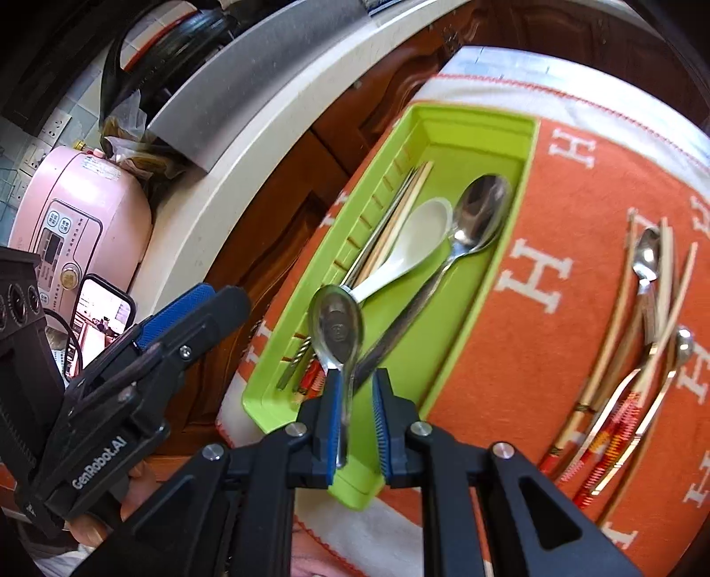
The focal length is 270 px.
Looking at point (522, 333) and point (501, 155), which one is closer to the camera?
point (522, 333)

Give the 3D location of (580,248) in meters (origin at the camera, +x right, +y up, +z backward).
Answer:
(0.164, 0.042, -0.145)

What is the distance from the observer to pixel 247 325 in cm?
32.5

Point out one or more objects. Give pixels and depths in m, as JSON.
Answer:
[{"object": "orange cloth", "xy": [555, 187], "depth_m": 0.164}, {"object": "white spoon", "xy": [417, 242], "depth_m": 0.192}]

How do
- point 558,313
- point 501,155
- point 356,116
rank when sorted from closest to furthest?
point 558,313 < point 501,155 < point 356,116

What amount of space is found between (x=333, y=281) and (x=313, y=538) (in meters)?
0.222

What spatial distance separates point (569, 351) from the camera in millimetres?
134

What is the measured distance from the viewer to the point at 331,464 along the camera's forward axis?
2.59 inches

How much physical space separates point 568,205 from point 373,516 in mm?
282

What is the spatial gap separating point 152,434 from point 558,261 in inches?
9.43

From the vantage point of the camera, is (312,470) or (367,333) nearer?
(312,470)

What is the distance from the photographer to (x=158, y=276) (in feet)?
0.701

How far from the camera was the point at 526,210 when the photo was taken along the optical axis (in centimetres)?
17.2

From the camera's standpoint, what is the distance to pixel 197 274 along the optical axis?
8.81 inches

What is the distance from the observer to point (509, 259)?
17.1cm

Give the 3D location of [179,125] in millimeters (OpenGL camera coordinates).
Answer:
(-171, 175, -178)

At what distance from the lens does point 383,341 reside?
7.51 inches

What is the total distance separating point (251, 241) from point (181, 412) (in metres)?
0.247
